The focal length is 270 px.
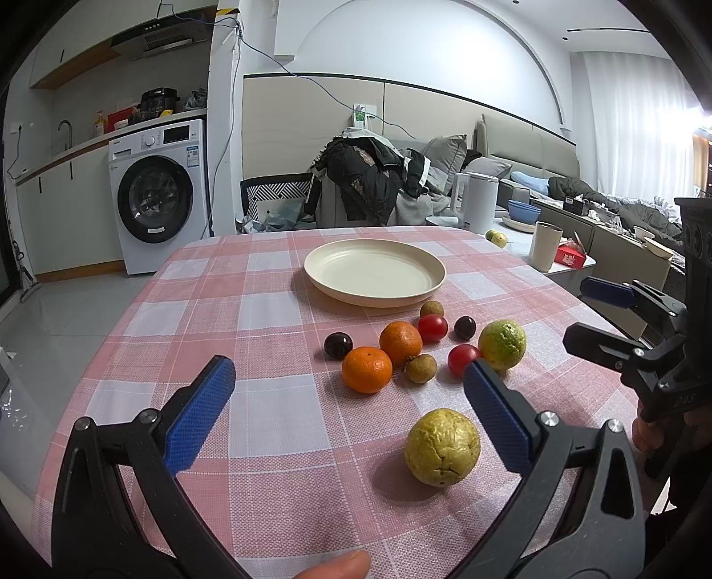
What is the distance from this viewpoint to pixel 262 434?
201 mm

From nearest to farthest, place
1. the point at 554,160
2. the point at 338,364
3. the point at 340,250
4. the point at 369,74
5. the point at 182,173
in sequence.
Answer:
the point at 338,364, the point at 340,250, the point at 182,173, the point at 369,74, the point at 554,160

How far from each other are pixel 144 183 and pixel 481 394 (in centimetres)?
203.7

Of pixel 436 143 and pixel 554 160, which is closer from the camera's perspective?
pixel 436 143

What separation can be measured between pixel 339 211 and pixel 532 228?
1.159 meters

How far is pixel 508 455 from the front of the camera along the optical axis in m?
0.062

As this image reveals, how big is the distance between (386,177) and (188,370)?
149.6 cm

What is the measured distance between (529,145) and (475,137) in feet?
2.647

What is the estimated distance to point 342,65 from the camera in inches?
66.54

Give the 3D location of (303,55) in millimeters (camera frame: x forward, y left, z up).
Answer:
(1583, 353, 1739)

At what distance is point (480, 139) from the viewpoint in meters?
2.185

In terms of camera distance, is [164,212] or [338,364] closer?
[338,364]

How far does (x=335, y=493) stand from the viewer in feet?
0.512

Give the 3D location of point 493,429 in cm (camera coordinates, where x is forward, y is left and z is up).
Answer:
(7.5, -5.0, -5.2)

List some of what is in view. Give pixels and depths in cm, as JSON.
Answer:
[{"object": "worktop", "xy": [267, 401], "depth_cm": 23.7}, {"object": "cream plate", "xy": [438, 271], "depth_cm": 44.6}]

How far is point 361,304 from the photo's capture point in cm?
36.7

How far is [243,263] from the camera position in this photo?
52.5 cm

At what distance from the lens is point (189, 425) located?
0.065m
